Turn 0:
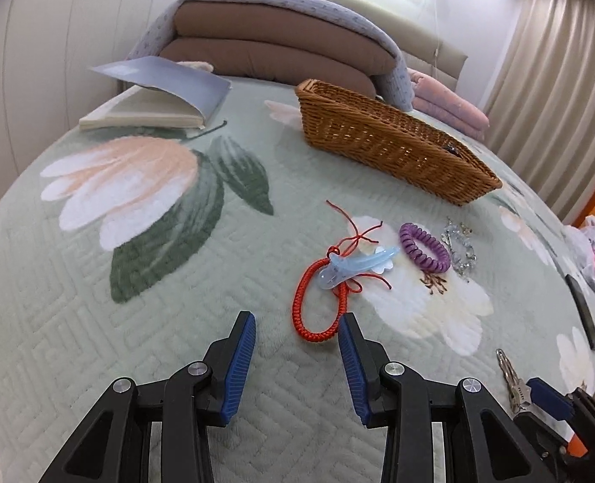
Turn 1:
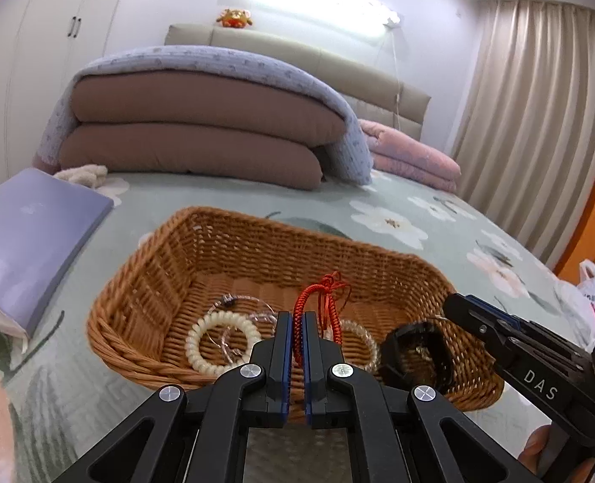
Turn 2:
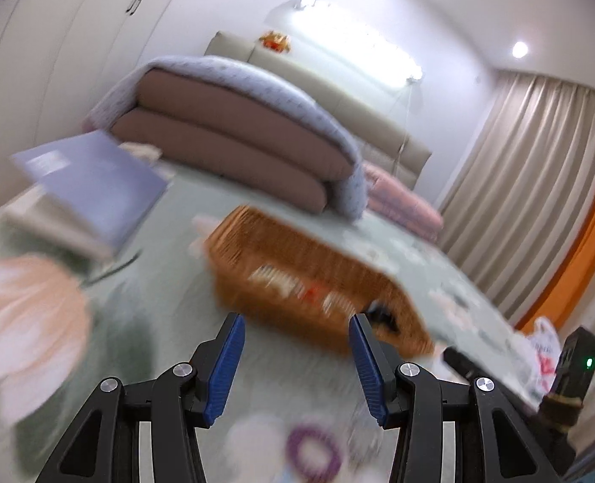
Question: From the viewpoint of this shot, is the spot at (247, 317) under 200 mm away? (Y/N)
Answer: N

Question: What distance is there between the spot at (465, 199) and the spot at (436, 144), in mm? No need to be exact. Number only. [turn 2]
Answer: 563

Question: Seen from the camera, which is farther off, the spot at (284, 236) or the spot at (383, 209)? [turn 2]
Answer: spot at (383, 209)

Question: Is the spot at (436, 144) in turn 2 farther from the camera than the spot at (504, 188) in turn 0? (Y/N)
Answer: Y

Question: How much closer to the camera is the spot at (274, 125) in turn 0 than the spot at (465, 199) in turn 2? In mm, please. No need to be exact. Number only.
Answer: 1669

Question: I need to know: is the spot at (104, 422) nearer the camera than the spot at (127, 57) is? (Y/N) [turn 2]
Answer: Y

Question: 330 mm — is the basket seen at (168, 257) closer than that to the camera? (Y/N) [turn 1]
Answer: Y

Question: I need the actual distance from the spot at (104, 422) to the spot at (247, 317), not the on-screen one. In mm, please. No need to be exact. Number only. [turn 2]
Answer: 225

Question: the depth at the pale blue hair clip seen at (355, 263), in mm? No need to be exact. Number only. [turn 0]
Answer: 161

